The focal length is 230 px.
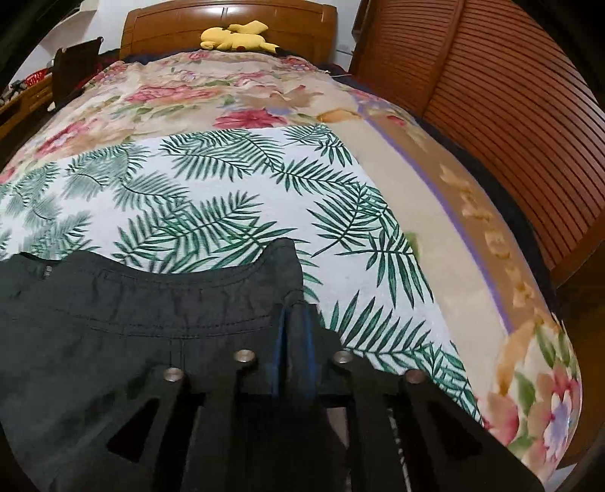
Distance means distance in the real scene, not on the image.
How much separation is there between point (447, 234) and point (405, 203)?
0.06m

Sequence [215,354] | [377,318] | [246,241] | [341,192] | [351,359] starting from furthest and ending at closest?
[341,192] → [246,241] → [377,318] → [215,354] → [351,359]

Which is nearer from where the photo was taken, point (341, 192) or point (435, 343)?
point (435, 343)

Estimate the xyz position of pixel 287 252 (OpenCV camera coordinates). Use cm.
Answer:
(-0.7, -0.2, 19.6)

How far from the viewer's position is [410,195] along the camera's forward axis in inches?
9.89

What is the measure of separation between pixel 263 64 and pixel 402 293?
113.9 centimetres

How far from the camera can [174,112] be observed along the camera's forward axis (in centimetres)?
38.4

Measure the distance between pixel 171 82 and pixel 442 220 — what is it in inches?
36.09

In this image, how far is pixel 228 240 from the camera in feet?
0.67

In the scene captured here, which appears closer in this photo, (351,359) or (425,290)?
(351,359)

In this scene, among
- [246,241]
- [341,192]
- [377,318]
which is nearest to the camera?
[377,318]

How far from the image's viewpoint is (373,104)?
41.9 cm

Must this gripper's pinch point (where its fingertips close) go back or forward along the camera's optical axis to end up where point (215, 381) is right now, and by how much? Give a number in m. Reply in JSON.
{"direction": "back", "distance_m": 0.066}

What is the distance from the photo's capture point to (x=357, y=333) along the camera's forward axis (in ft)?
0.53

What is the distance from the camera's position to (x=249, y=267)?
7.36 inches

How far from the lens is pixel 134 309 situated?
14.6 cm

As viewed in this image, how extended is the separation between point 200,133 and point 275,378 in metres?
0.38

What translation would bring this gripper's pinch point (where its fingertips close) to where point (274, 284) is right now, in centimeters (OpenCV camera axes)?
(-1.8, -1.3, 5.0)

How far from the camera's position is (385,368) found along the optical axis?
0.15 m

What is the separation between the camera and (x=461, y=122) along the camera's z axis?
45.0 cm

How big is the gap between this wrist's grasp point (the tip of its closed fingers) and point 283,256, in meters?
0.07

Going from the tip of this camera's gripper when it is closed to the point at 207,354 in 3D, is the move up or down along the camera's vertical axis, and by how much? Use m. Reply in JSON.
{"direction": "down", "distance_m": 0.030}

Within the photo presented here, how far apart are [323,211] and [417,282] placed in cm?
11.6

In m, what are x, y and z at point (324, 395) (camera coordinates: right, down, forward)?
(0.010, 0.046, 0.065)

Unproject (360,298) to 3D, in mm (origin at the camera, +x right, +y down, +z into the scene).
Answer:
(52, 35, 180)

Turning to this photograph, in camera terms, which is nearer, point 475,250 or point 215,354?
point 215,354

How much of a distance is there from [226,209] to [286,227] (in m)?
0.07
